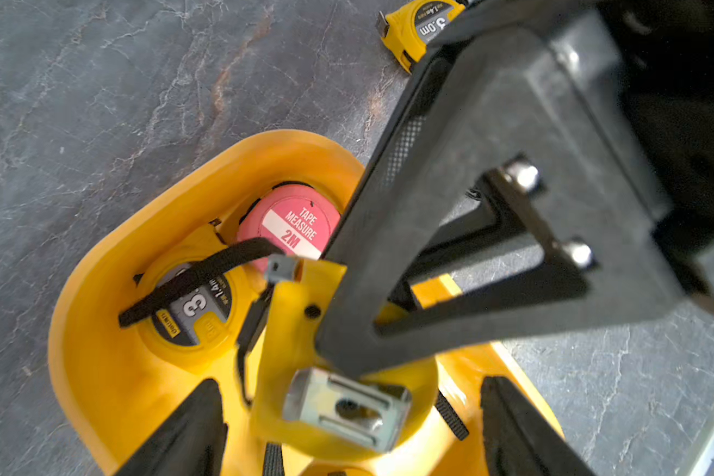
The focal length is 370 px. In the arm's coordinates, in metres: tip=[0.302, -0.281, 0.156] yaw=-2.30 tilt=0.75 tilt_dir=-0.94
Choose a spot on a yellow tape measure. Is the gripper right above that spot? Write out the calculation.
Yellow tape measure: pixel (307, 331)
Where the gripper would land: (348, 401)
Error right in the picture ≈ -0.012 m
Error up in the picture ≈ 0.016 m
Picture right, in the arm's axes = (cos(yaw), sin(yaw)) = (cos(-2.30), sin(-2.30)) = (-0.666, -0.746)
Picture up, in the arm's axes = (-sin(yaw), cos(yaw)) = (0.746, -0.666)
Move = error right · picture right + error up · picture up = -0.012 · (-0.666, -0.746) + 0.016 · (0.746, -0.666) = (0.020, -0.002) m
Target = tip + move = (0.302, -0.281) + (0.020, -0.002) = (0.322, -0.283) m
Length of the move = √(0.020² + (-0.002)²) = 0.02010 m
Lined up (within 0.02 m)? 0.02010 ≥ 0.02, so no
